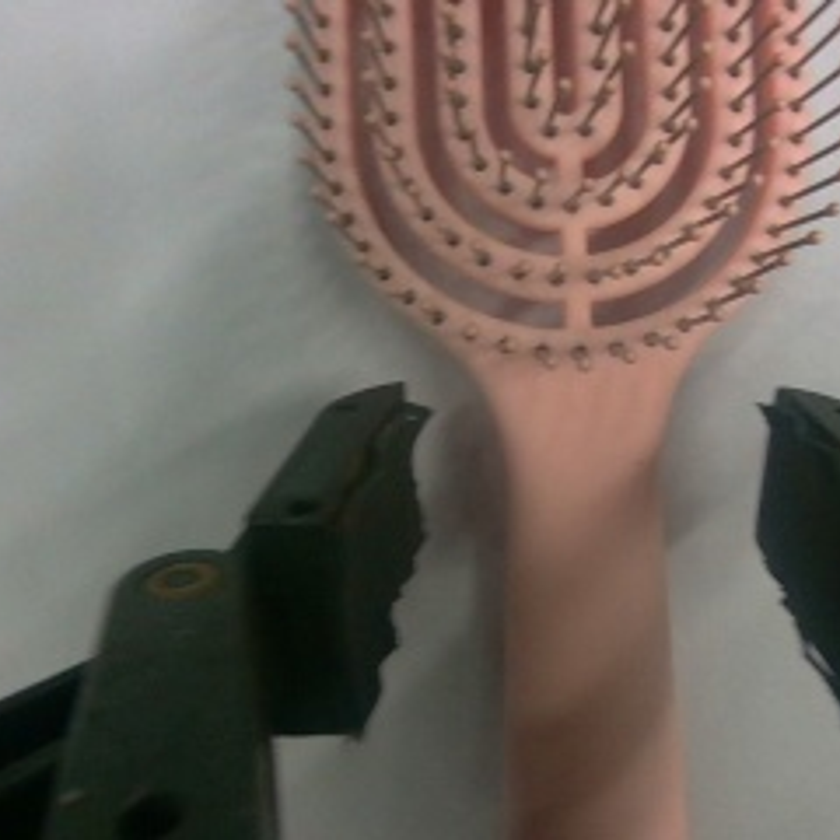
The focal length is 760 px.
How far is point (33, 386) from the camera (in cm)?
12.1
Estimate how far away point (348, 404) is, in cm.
9.5
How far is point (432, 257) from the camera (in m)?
0.106
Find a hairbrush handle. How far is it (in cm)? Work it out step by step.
Pixel: (582, 579)
Edge pixels: (505, 604), (666, 602)
Span in the image = sqrt((666 - 505)^2 + (604 - 602)^2) = 161 px
Real span: about 1.9 cm
Depth = focal length * real span / span in the image = 760 * 1.9 / 161 = 9.0 cm
